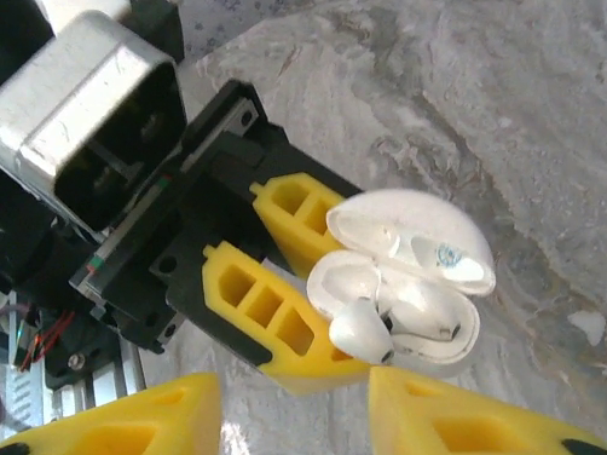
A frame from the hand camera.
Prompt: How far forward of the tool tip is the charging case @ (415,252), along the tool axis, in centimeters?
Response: Approx. 3.9 cm

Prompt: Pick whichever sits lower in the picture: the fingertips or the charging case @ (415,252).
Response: The fingertips

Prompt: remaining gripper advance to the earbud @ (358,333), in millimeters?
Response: Approx. 21 mm

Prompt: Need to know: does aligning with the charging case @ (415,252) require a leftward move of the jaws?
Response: No

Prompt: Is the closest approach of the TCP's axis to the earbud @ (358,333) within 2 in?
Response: Yes

